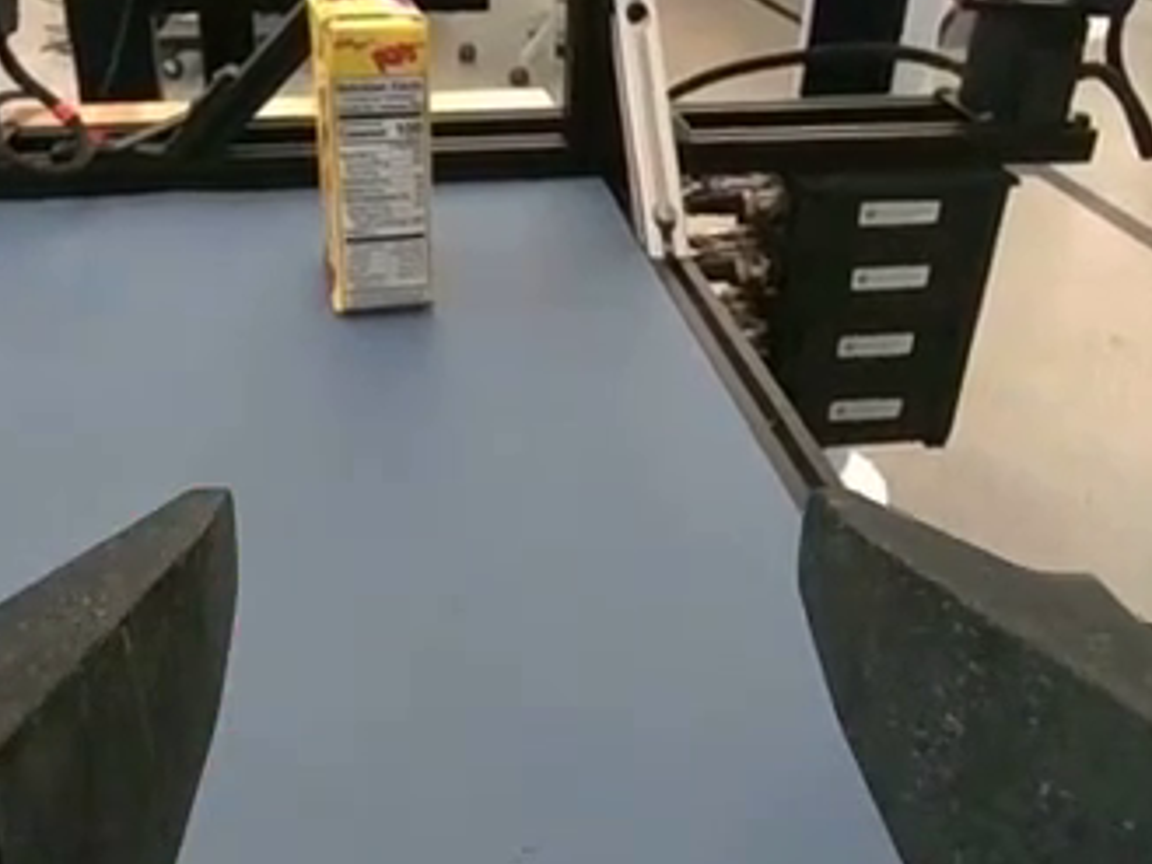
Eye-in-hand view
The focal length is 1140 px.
What's farther from the viewpoint: the yellow box at (365, 26) or the dark control box at (873, 239)? Tell me briefly.
The dark control box is the farther one.
